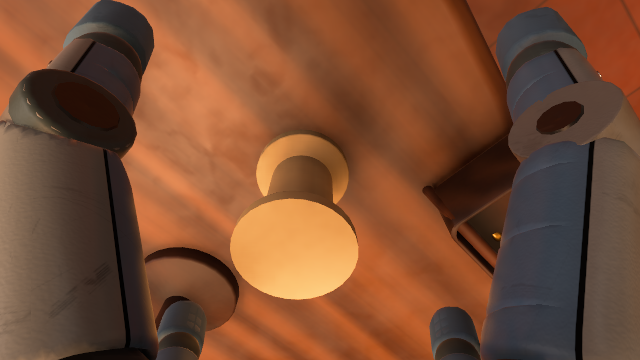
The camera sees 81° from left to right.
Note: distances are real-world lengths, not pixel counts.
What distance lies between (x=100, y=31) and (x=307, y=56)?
14.4cm

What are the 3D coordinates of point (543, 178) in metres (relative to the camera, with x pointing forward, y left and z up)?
(0.065, -0.039, 0.000)

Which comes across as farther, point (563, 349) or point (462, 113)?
point (462, 113)

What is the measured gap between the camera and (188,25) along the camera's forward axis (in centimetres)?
22.4

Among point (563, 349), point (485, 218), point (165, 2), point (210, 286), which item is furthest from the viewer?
point (210, 286)

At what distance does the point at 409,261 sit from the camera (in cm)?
31.0

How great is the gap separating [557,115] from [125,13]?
0.118 meters

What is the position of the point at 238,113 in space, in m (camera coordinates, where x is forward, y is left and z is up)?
(0.250, 0.055, 0.045)

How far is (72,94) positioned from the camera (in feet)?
0.236

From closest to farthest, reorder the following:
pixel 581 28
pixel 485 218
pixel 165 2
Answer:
pixel 165 2 → pixel 485 218 → pixel 581 28

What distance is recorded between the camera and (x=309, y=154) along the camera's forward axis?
9.73 inches

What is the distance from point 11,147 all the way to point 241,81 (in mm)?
187

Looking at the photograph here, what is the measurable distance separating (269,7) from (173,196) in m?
0.153

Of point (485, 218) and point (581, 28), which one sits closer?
point (485, 218)

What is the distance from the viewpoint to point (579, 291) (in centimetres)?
5.0

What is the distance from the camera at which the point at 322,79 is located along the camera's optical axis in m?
0.238

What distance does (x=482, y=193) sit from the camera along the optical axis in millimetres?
226

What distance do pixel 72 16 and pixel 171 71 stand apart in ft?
0.203

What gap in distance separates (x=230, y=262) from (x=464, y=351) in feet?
0.679

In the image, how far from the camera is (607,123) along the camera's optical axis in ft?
0.211

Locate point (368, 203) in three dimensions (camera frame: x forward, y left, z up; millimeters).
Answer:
(283, -37, -18)

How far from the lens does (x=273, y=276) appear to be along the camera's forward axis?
200 mm

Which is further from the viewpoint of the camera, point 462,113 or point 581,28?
point 581,28
